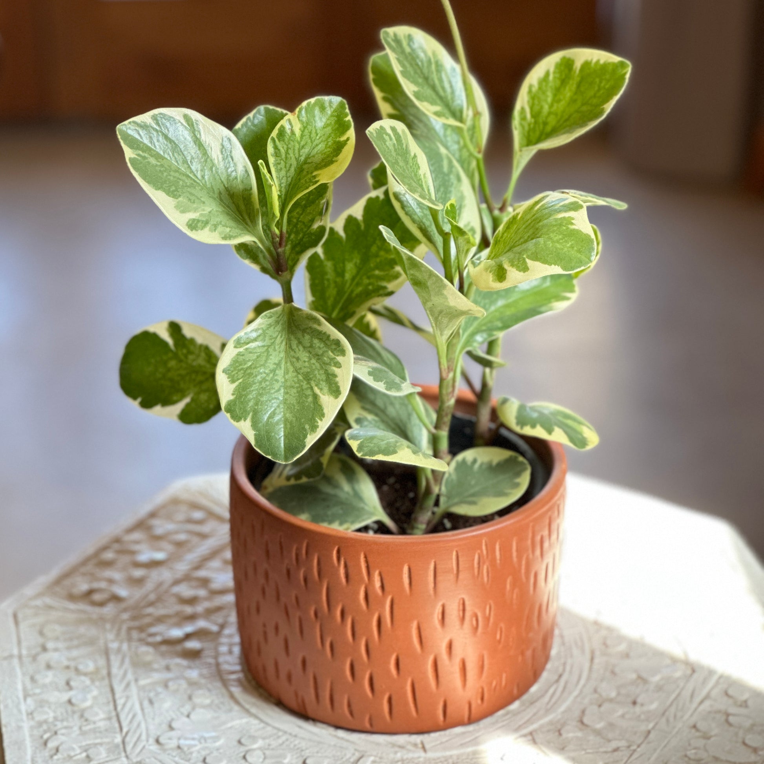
[request] If you measured straight from the pot rim located at (407, 538) to the heart-shaped leaf located at (284, 380) with a ruler, what would you get?
(A) 0.01 m (B) 0.04 m (C) 0.09 m (D) 0.02 m
[reply] (C)
[request] Is distance camera to the heart-shaped leaf located at (284, 380) smaller than 0.3 m?
(A) No (B) Yes
[reply] (A)
[request] Please compute the straight-line distance between the plant stem located at (487, 396) and the terracotta planter located at (396, 607).
(A) 0.25 m (B) 0.12 m
[reply] (B)
[request] What's the depth of the pot rim located at (407, 538) in this frame?
(A) 0.63 m (B) 1.68 m (C) 1.03 m (D) 0.39 m
[reply] (A)
[request] Tell me the distance between the camera and the spot at (605, 516).
(A) 1.58 m (B) 2.97 m (C) 5.57 m (D) 0.84 m
[reply] (D)
[request] Does the spot at (178, 379) lie beyond 0.4 m of the camera?
(A) No (B) Yes
[reply] (B)
